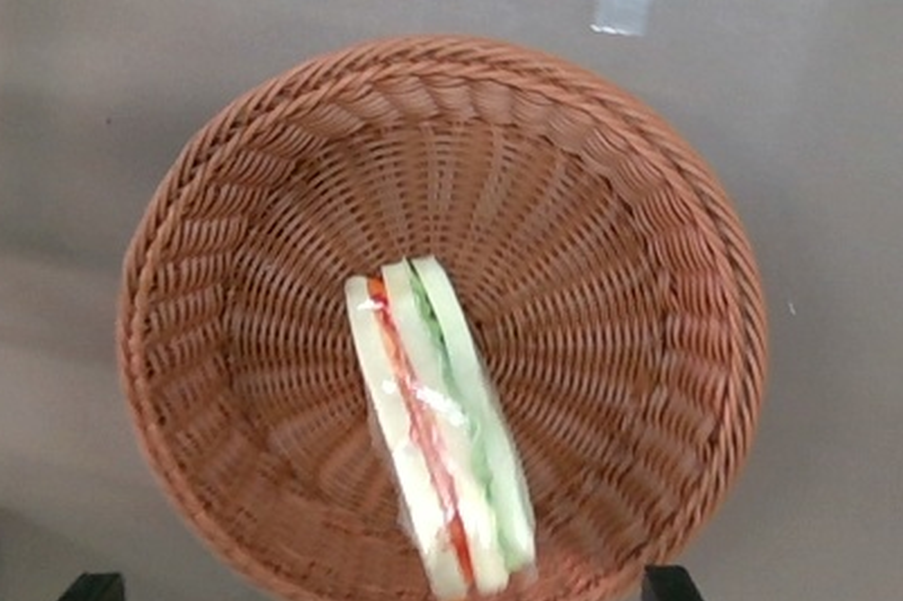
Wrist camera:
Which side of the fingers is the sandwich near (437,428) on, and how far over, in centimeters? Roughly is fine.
Right 1 centimeter.
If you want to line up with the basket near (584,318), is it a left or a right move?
Right.
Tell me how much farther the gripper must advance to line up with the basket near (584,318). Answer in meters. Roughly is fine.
0.27 meters.
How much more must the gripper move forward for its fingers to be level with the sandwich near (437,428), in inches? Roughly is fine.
8 inches.
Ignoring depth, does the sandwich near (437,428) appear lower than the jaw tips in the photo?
No.
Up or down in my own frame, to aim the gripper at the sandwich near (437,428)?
Move the gripper down.
